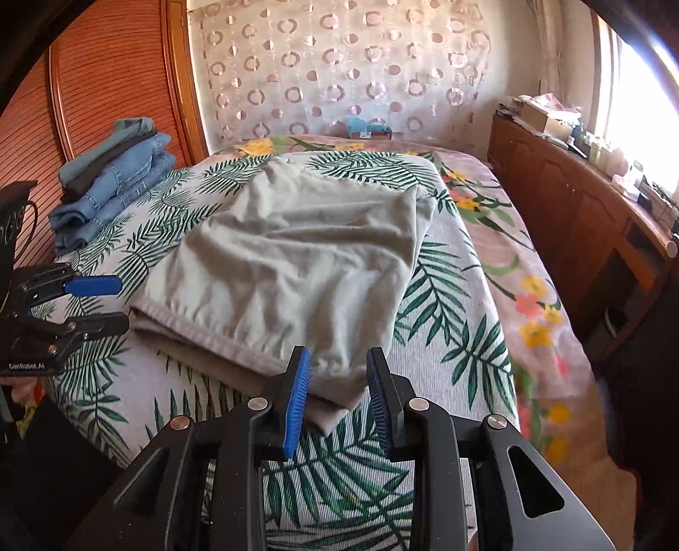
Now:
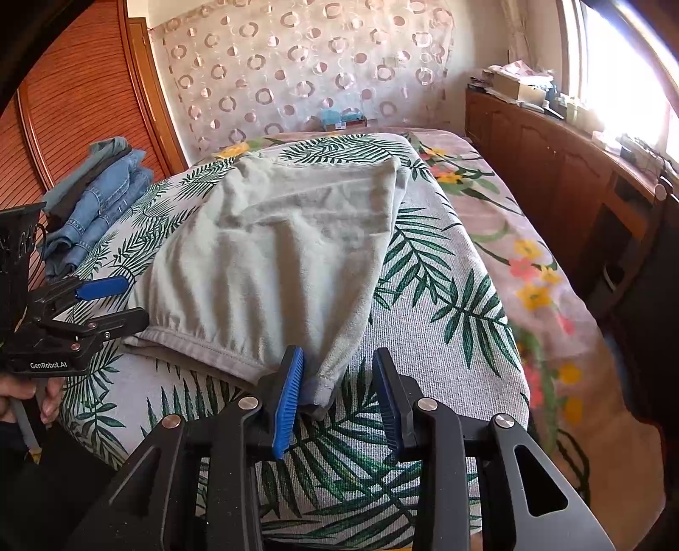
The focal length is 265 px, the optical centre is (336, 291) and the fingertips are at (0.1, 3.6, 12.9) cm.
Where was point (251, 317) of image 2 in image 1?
[269, 322]
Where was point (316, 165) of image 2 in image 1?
[343, 181]
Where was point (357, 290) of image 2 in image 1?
[376, 323]
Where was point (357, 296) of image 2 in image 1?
[376, 329]
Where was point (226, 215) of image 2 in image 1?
[250, 218]
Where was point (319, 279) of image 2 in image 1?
[339, 299]
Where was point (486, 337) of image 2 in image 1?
[490, 383]
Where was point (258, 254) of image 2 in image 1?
[279, 263]
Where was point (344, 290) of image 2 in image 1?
[363, 317]
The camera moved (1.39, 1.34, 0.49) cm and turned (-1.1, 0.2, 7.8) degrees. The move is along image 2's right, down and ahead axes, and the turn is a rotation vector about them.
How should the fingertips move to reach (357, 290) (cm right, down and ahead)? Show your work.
In image 1: (376, 323)
Lens distortion: small
Without the rotation = (376, 323) rotated by (1.1, -0.2, -7.8) degrees = (379, 312)
Shift in x = 379 - 357 = 22 px
Pixels from centre = 379 - 336 = 43 px
Depth = (focal length × move right - pixels from centre × move ahead) / shift = (265 × 1.39 - 43 × 0.49) / 22 = (368.35 - 21.07) / 22 = 347.28 / 22 = 15.8 cm
Right of the camera = (x - centre x) × depth / focal length = (357 - 336) × 15.8 / 265 = 1.3 cm
Down from the camera = (y - centre y) × depth / focal length = (290 - 291) × 15.8 / 265 = -0.1 cm
Offset = (right, down, depth) - fingertips = (1.3, -0.1, 15.8) - (0.1, 3.6, 12.9) = (1.2, -3.7, 2.9) cm
Between the fingers? no
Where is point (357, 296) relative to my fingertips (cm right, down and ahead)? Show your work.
In image 1: (376, 329)
Lens distortion: small
Without the rotation = (376, 329) rotated by (1.1, -0.2, -7.8) degrees = (379, 318)
Shift in x = 379 - 357 = 22 px
Pixels from centre = 379 - 336 = 43 px
Depth = (focal length × move right - pixels from centre × move ahead) / shift = (265 × 1.39 - 43 × 0.49) / 22 = (368.35 - 21.07) / 22 = 347.28 / 22 = 15.8 cm
Right of the camera = (x - centre x) × depth / focal length = (357 - 336) × 15.8 / 265 = 1.3 cm
Down from the camera = (y - centre y) × depth / focal length = (296 - 291) × 15.8 / 265 = 0.3 cm
Offset = (right, down, depth) - fingertips = (1.3, 0.3, 15.8) - (0.1, 3.6, 12.9) = (1.2, -3.3, 2.9) cm
Between the fingers? no
